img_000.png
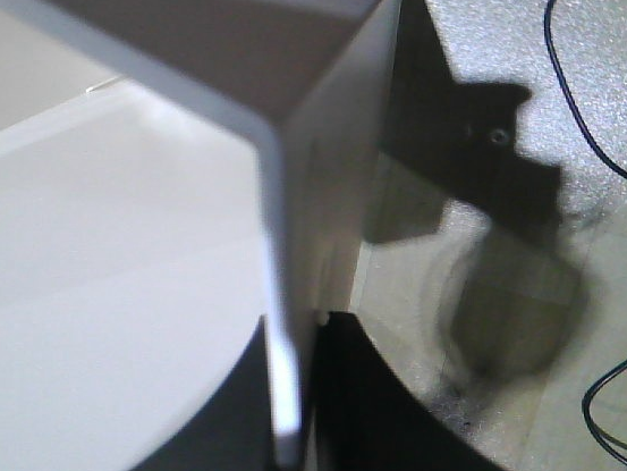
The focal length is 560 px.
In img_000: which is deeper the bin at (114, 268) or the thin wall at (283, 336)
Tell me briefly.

Farther: the bin

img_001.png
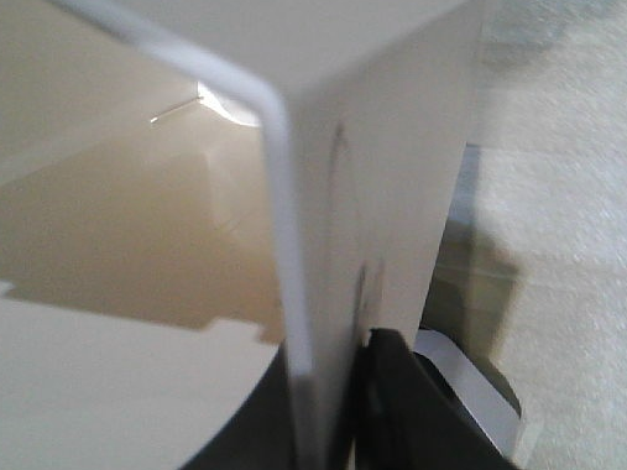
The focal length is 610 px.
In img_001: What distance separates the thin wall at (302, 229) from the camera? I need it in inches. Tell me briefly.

3.4 inches from the camera.

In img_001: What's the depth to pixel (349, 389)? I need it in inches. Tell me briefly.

Estimated at 4.2 inches.

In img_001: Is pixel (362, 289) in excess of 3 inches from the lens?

yes

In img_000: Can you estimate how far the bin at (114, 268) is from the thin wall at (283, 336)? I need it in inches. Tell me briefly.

That's roughly 9.2 inches.

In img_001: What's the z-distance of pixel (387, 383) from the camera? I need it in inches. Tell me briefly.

Estimated at 3.6 inches.

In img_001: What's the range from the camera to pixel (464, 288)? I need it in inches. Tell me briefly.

Pixel (464, 288) sits about 31.4 inches away.

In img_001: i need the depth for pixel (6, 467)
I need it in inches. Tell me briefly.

Estimated at 8.4 inches.

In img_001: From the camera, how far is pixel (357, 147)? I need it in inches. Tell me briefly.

The camera is 4.4 inches from pixel (357, 147).

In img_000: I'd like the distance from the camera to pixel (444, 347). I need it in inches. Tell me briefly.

Estimated at 29.1 inches.

